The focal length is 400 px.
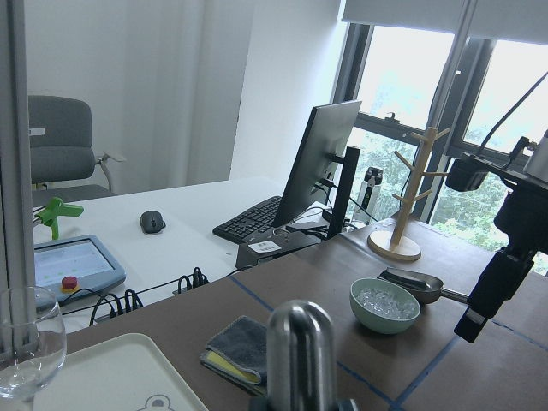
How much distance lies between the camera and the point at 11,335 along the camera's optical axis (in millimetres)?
366

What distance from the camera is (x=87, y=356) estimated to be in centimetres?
57.5

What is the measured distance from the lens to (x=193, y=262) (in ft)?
3.470

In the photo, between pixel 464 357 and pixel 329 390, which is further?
pixel 464 357

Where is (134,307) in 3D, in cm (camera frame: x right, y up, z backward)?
(-26.4, -18.8, -75.0)

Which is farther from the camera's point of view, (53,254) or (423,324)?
(53,254)

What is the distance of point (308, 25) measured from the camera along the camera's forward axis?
2484mm

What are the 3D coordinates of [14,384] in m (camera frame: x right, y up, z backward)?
(-0.246, -0.167, -0.373)

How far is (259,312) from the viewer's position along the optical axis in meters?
0.747

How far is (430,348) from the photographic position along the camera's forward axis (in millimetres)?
736

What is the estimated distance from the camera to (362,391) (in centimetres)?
61.0

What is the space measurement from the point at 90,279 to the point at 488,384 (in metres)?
0.797

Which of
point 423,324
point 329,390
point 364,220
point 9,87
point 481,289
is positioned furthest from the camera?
point 364,220

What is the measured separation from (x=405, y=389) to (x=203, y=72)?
2233mm

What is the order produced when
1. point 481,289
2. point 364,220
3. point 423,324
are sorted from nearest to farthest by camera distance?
point 481,289 < point 423,324 < point 364,220

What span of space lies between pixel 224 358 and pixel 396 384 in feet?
0.907

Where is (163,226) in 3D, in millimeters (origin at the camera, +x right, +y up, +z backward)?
(-333, -56, -1200)

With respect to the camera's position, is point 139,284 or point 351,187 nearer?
point 139,284

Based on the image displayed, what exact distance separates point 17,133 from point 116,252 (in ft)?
2.130

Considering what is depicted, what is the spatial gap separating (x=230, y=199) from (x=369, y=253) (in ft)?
2.060

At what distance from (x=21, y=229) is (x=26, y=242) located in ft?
0.062

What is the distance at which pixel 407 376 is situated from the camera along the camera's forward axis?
25.96 inches

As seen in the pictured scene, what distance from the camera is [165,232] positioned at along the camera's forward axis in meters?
1.179
